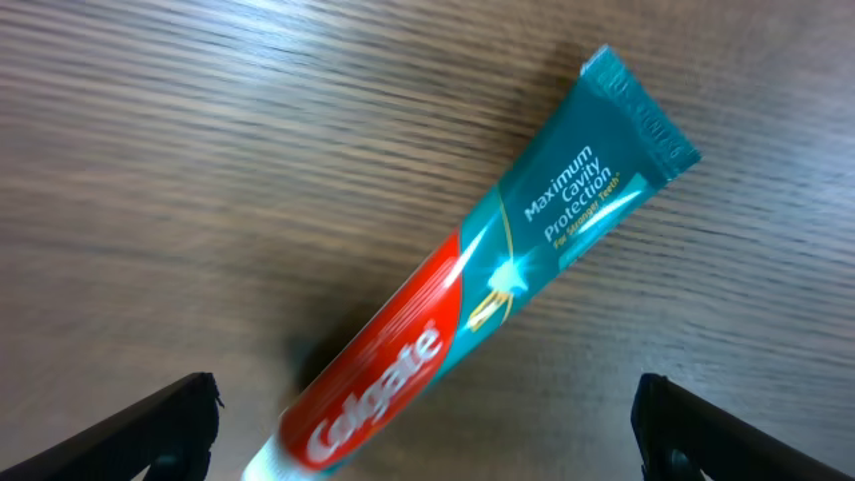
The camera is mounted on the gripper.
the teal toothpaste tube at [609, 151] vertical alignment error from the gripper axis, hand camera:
4.9 centimeters up
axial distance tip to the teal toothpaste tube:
2.2 centimeters
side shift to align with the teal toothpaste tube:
4.0 centimeters to the right
